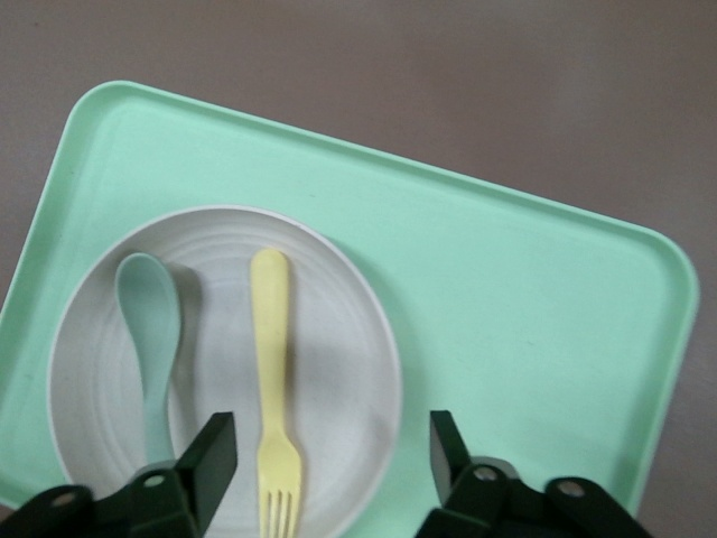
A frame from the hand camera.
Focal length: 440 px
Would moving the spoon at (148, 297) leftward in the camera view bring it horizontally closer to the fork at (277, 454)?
no
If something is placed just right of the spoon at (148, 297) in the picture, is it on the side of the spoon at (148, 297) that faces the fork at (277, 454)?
yes
